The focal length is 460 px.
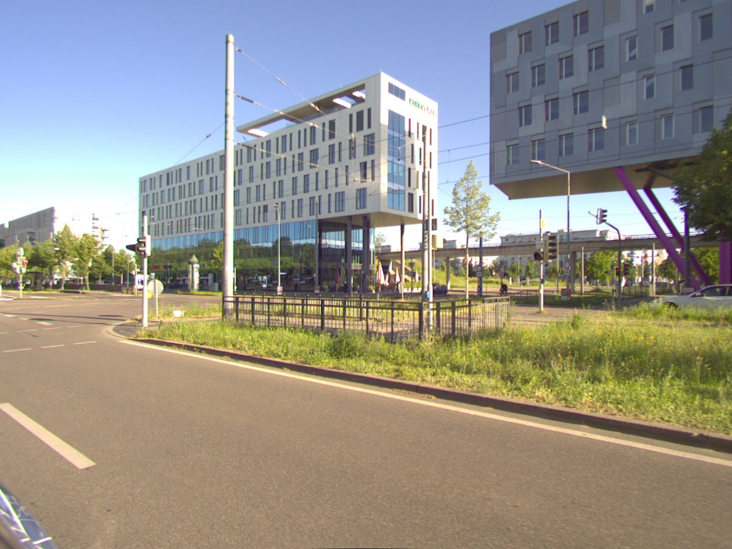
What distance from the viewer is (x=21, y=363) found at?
831 cm

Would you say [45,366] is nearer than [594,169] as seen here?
Yes

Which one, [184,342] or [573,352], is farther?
[184,342]

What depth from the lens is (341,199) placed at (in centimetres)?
6431

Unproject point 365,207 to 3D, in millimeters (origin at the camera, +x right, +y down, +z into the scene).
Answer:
(-86, -8671, 60918)

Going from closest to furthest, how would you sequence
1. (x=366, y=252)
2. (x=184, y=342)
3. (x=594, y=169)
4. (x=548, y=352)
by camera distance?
(x=548, y=352)
(x=184, y=342)
(x=594, y=169)
(x=366, y=252)

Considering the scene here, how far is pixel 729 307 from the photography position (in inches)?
677

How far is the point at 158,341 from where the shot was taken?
34.3 feet

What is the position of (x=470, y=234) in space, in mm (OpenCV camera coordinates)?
(5085, -1868, 22146)

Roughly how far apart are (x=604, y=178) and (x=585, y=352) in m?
45.5

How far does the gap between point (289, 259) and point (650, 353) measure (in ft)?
218

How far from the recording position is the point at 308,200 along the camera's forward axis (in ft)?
225

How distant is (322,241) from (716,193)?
49953mm

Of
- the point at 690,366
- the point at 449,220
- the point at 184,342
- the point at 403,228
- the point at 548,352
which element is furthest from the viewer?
the point at 403,228

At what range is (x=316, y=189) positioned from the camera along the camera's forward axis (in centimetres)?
6812

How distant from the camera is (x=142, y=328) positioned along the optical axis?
47.0 feet

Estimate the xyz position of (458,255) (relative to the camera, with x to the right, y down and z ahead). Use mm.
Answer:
(15445, -3182, 76146)

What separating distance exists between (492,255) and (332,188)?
89.5 feet

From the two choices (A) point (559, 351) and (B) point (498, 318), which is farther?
(B) point (498, 318)

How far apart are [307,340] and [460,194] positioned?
14.9 metres

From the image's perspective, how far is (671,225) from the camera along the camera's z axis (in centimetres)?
4937

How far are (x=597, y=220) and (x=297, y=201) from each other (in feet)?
166

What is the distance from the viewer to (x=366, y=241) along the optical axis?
210 ft
